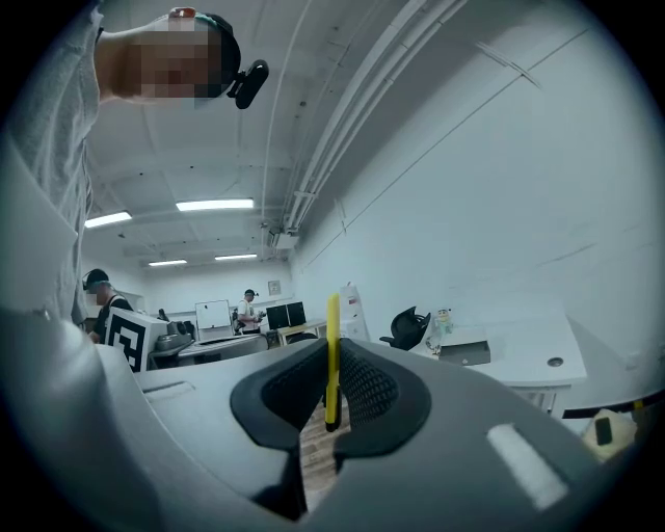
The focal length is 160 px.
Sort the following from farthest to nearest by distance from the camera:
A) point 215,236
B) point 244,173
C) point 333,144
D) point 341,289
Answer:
1. point 215,236
2. point 244,173
3. point 341,289
4. point 333,144

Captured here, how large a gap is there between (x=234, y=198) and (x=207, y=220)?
213.0 cm

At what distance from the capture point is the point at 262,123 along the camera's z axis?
1.780 m

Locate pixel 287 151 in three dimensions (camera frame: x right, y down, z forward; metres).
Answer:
(-0.836, -1.965, 2.416)

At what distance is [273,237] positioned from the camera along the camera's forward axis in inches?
151.35

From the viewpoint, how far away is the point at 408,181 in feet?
4.259

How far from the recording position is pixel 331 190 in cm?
264.1

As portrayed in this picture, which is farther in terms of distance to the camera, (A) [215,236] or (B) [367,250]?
(A) [215,236]

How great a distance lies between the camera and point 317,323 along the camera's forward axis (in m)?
3.114

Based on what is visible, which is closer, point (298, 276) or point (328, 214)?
point (328, 214)

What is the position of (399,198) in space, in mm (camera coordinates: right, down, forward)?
(648, -608, 1421)

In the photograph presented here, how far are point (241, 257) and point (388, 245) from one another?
4361 millimetres

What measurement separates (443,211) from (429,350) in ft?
3.304

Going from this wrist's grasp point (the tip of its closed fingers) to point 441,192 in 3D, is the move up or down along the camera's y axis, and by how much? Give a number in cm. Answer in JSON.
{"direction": "up", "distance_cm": 59.1}

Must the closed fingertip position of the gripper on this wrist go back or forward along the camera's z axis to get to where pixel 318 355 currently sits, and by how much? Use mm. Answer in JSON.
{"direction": "back", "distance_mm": 18}

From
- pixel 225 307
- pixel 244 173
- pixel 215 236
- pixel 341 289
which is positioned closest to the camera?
pixel 341 289

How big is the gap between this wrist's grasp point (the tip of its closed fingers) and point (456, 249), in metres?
1.274

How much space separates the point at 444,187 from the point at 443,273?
26.88 inches

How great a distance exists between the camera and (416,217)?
127.9cm

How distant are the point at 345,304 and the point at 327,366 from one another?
2.062 metres

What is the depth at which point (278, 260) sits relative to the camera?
232.45 inches

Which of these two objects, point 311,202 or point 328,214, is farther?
point 328,214

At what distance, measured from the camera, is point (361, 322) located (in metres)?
2.027

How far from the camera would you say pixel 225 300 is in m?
4.686

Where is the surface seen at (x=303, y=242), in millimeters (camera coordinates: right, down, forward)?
(-830, -495, 4267)

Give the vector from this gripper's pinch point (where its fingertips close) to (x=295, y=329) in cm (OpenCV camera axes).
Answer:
(-72.7, 128.3, 270.4)

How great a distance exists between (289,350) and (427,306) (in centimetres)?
145.8
